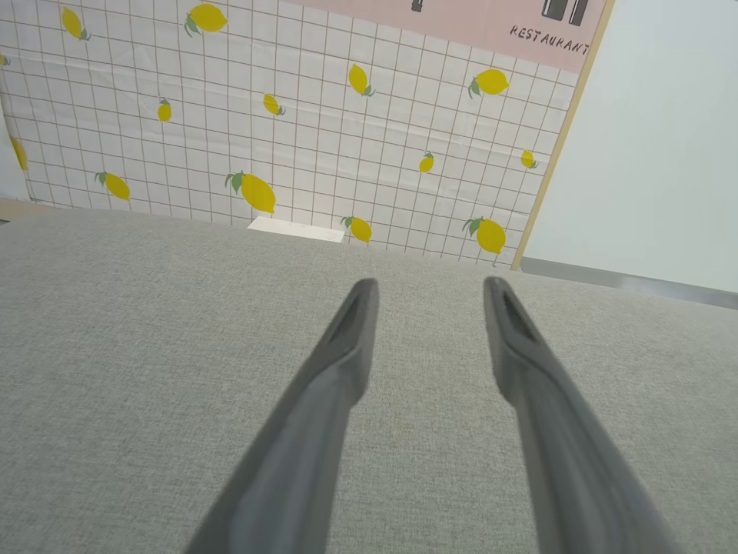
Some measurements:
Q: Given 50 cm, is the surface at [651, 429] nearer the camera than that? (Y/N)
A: Y
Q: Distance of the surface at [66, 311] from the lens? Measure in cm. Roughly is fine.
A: 29
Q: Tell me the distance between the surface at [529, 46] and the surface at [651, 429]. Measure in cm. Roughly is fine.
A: 76
